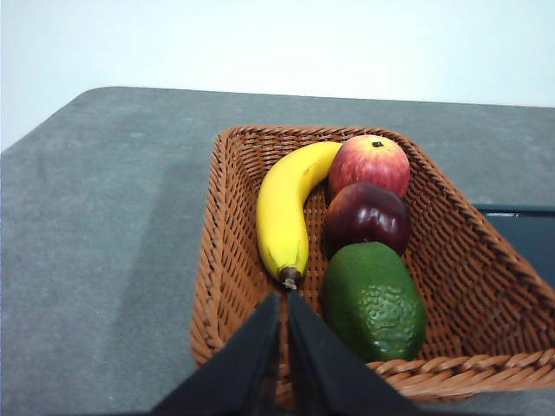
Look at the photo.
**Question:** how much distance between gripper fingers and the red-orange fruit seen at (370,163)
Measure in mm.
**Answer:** 222 millimetres

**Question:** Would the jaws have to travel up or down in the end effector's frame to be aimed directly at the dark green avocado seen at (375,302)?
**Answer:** Down

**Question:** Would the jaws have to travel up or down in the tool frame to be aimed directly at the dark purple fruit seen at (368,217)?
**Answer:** Down

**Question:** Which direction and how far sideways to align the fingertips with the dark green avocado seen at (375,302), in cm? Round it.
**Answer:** Right 5 centimetres

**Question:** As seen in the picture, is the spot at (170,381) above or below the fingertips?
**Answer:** Below

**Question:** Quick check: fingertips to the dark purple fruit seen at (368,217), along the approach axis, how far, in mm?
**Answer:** 150 millimetres

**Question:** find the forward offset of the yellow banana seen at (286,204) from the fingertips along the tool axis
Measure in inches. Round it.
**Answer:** 7 inches

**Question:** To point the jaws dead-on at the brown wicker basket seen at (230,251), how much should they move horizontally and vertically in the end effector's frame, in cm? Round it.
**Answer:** Left 3 centimetres; down 4 centimetres

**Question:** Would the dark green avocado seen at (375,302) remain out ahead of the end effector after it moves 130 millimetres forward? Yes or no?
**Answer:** No

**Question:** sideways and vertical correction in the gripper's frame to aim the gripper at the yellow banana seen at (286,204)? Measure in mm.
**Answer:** Right 1 millimetre; down 31 millimetres

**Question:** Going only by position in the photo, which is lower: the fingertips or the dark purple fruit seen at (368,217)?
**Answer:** The fingertips

